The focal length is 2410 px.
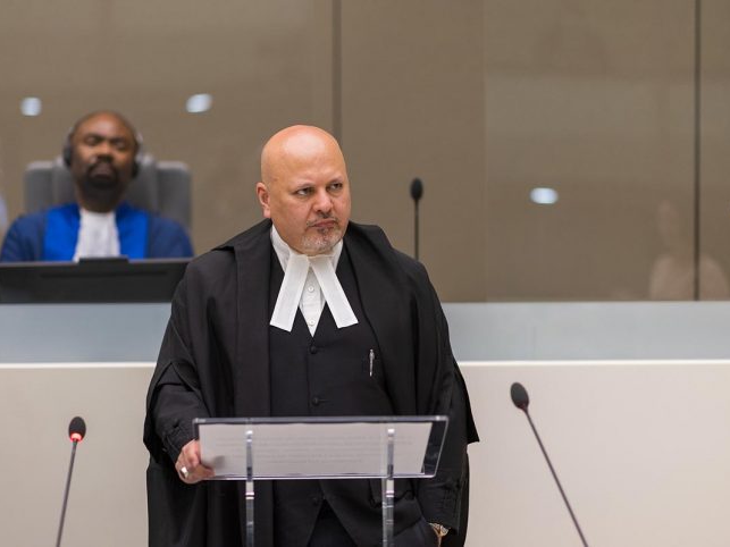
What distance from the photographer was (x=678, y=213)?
48.6 ft

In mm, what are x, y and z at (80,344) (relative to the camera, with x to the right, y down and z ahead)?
(-856, 213, 7240)

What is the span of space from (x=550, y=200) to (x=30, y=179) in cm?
370

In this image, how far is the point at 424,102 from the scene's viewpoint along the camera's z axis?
14517mm

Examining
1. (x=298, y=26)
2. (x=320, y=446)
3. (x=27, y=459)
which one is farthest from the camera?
(x=298, y=26)

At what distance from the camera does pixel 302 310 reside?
5.25 meters

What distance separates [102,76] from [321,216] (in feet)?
32.0

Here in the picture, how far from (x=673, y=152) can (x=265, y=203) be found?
963 cm

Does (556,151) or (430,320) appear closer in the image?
(430,320)

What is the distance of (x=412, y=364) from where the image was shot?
17.3 ft

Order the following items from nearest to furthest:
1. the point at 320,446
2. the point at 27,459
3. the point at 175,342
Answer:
the point at 320,446 < the point at 175,342 < the point at 27,459

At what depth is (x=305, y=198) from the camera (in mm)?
5164

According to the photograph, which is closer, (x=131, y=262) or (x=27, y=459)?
(x=27, y=459)

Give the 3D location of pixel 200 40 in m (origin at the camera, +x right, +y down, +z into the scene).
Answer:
(-1.01, -1.43, 14.75)

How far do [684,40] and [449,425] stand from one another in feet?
32.1

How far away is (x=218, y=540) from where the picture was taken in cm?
512

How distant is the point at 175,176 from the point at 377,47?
2.47 metres

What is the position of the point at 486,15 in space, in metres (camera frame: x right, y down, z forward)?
(0.73, -1.56, 14.59)

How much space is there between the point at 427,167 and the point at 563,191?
869mm

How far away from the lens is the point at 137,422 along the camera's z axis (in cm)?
683

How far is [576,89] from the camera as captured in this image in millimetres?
14801

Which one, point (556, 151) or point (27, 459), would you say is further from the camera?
point (556, 151)

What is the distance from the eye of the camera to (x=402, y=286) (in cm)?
537
